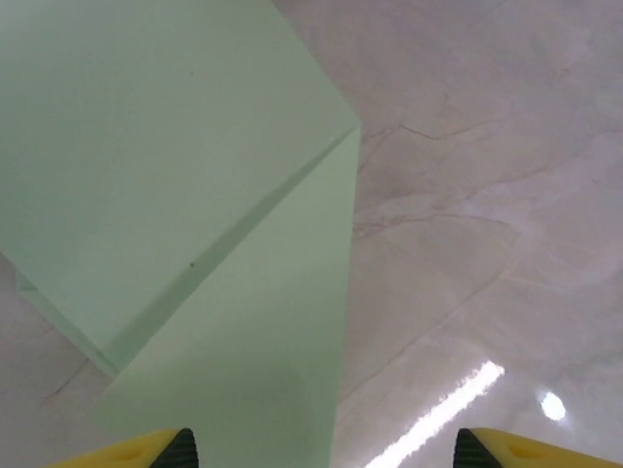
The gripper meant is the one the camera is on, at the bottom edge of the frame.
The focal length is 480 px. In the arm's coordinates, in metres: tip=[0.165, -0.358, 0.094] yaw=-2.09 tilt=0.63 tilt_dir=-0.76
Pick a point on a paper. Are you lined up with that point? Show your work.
Paper: at (147, 164)
Spot straight below the gripper: (286, 406)
Error right in the image ≈ -0.041 m
Error up in the image ≈ 0.068 m
Image right, in the arm's axes = (cos(yaw), sin(yaw)) = (cos(-2.09), sin(-2.09)) = (-0.496, -0.868)
Image up, in the arm's axes = (-sin(yaw), cos(yaw)) = (0.868, -0.496)
Move = error right × image right + error up × image up = -0.041 × (-0.496, -0.868) + 0.068 × (0.868, -0.496) = (0.079, 0.002) m
Target = tip + move = (0.165, -0.358) + (0.079, 0.002) = (0.244, -0.356) m
Distance to move = √(0.079² + 0.002²) = 0.079 m
Lined up (within 0.02 m)? 0.079 ≥ 0.02, so no
